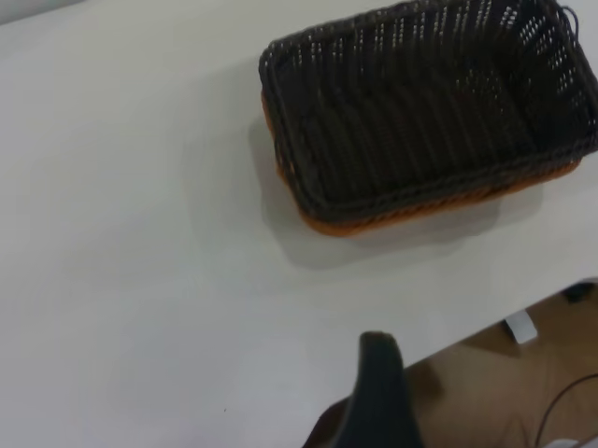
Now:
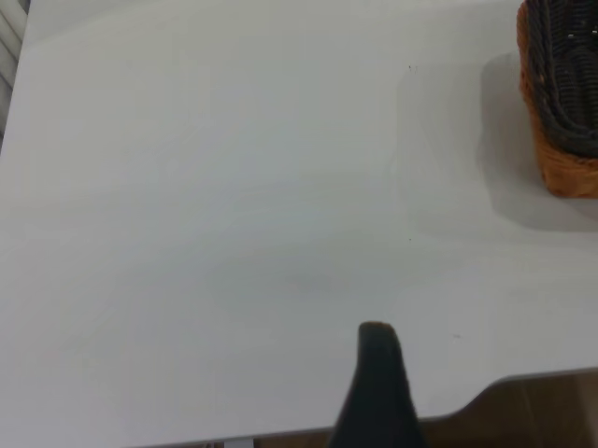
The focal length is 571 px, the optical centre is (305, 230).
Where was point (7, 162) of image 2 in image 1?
out of view
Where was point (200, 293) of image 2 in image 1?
[42, 423]
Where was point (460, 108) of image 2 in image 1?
[237, 173]
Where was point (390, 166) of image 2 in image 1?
[190, 244]
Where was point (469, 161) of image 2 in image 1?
[256, 222]
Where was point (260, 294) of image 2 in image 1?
[101, 405]
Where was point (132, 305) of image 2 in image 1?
out of view
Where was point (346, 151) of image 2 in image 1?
[146, 239]
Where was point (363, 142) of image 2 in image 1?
[159, 226]
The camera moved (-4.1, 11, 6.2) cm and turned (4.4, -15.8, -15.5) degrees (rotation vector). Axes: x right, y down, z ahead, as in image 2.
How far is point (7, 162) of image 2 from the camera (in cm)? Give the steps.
Match in image 1: out of view, so can't triangulate
Depth ≈ 57.3 cm
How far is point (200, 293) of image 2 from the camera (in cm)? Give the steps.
Match in image 1: (42, 423)
Lens distortion: small
Corrected for the turn = (42, 423) rotated by (-4.4, 15.8, 15.5) degrees = (166, 400)
Parallax in y = 400 - 293 = 107 px
Pixels from centre = 400 - 230 = 170 px
Depth = (focal length · move down - pixels from centre · move ahead) / parallax = (571 · 11 - 170 · 6.2) / 107 = (6281 - 1054) / 107 = 5227 / 107 = 48.9 cm
